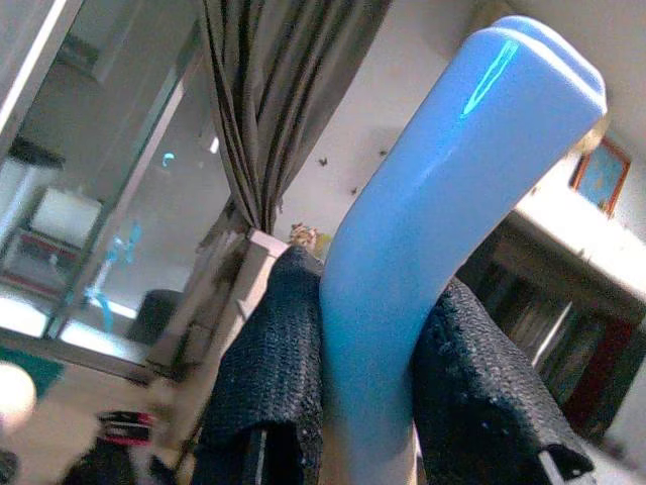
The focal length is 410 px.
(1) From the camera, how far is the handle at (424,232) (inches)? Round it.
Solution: 3 inches
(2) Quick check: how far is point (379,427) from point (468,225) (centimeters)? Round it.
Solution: 4 centimeters
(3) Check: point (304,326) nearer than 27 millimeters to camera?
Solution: No
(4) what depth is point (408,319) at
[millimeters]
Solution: 70 millimeters
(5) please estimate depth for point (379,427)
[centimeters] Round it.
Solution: 8 centimeters
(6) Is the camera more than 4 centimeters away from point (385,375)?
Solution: Yes
